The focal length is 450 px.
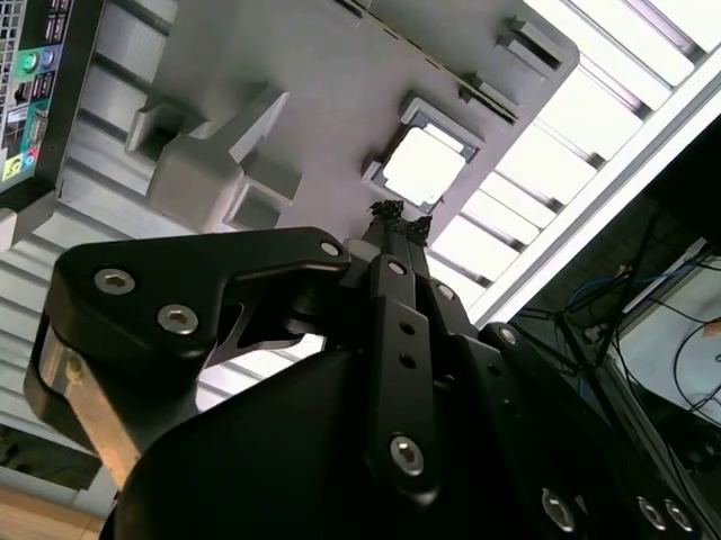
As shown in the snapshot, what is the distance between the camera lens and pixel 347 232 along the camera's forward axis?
0.333 meters

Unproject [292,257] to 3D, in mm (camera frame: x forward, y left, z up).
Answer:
(105, 15, 3)

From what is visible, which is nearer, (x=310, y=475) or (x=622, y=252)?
(x=310, y=475)

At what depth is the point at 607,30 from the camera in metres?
0.264

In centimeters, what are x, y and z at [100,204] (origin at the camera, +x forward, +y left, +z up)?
(33.4, 19.4, 4.8)

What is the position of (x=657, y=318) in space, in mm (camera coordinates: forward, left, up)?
(1248, -843, -144)

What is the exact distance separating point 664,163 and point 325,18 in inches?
9.70

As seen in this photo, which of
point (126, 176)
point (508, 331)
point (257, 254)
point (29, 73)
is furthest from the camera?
point (126, 176)

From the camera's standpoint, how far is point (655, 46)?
0.268 meters

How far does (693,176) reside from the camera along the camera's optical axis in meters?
1.117

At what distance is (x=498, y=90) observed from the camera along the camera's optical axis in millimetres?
277

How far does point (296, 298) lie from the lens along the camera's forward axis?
10.9 cm

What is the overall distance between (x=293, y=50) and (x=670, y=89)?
23.9cm

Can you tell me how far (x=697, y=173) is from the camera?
110.7 cm

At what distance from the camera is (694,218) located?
42.84 inches

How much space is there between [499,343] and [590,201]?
0.255 m

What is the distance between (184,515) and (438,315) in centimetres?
7.8

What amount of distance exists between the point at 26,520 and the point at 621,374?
1445 mm

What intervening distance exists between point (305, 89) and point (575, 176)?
0.194 metres

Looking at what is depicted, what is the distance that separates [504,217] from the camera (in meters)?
0.332

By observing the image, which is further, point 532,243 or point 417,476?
point 532,243

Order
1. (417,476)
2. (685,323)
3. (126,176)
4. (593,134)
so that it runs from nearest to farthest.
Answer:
1. (417,476)
2. (593,134)
3. (126,176)
4. (685,323)

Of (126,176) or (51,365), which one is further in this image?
(126,176)
